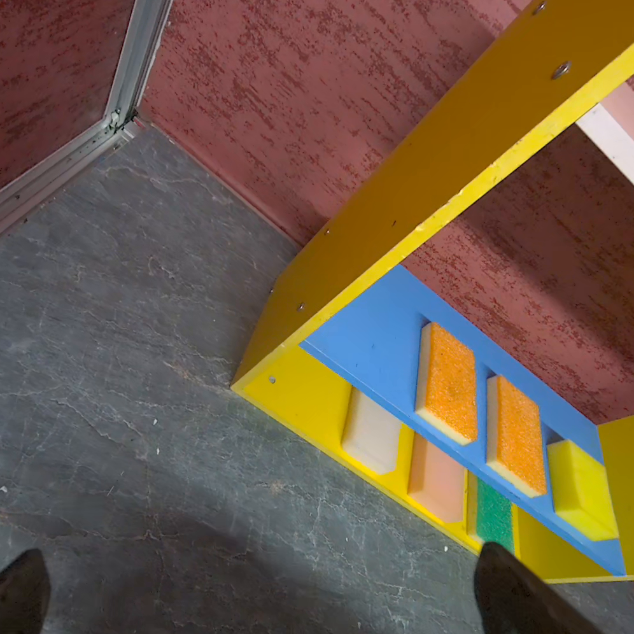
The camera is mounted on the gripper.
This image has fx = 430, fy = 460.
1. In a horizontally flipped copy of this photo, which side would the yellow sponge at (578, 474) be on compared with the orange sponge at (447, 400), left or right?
left
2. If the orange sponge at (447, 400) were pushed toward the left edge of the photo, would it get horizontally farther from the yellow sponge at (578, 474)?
yes
